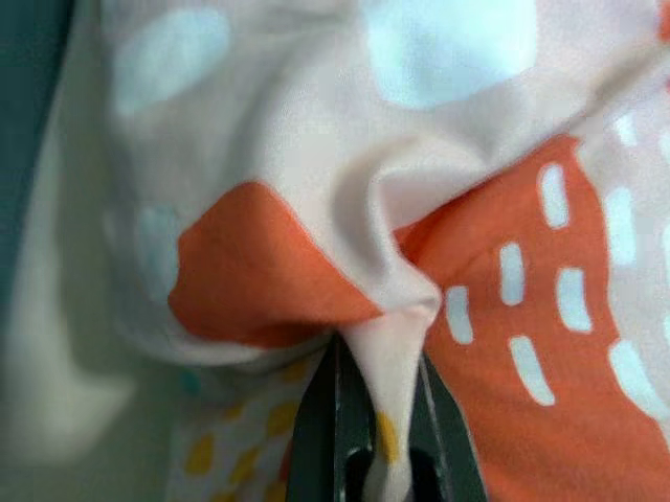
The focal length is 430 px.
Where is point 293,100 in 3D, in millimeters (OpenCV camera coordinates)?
(-8, -26, 76)

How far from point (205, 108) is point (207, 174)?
0.015m

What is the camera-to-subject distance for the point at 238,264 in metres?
0.074

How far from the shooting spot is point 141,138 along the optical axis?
0.089m

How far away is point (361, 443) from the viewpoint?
0.070 metres

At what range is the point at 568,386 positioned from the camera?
0.091 meters

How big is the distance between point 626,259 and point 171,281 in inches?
3.92

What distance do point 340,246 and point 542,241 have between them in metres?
0.051

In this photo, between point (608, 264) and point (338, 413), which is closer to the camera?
point (338, 413)

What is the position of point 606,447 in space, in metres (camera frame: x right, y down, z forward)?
(0.056, 0.041, 0.087)

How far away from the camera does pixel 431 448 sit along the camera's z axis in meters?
0.069

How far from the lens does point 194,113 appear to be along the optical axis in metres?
0.085

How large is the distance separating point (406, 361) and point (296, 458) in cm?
2.4

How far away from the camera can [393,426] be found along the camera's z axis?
71 mm

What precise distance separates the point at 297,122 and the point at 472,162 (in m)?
0.036

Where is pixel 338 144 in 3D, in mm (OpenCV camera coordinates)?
(0, -19, 77)

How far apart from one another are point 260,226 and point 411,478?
0.048 m

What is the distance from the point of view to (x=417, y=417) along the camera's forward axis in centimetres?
7.3

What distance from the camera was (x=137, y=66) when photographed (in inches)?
3.64
